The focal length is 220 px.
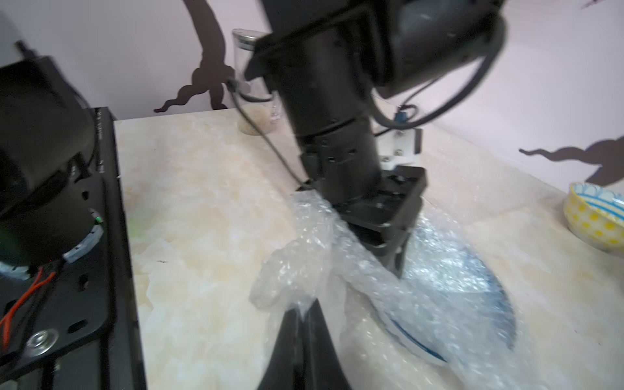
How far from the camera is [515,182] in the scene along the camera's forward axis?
451 millimetres

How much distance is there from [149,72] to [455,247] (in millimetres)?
588

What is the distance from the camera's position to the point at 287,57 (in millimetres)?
123

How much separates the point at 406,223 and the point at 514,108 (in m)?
0.58

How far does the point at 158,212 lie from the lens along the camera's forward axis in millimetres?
267

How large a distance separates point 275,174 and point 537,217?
0.45 m

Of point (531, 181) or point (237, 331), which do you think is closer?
point (237, 331)

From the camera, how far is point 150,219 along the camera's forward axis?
25.7 cm

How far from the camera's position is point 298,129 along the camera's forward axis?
150 millimetres

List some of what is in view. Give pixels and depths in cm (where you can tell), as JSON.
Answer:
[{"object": "black base plate", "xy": [80, 296], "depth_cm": 17.8}, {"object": "bowl", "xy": [479, 290], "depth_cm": 18.6}, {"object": "silver bolt", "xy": [41, 339]}]

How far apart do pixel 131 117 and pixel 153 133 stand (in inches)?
5.20

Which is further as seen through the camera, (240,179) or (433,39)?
(240,179)

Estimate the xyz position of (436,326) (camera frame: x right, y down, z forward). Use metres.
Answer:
(0.088, 0.085, 0.145)

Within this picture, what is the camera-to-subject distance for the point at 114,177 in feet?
0.97

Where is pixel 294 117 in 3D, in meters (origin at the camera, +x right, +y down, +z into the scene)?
(-0.007, -0.044, 0.145)

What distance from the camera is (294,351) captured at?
6.6cm

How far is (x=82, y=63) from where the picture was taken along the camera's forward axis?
39.0cm

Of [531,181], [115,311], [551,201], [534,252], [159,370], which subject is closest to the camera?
[159,370]
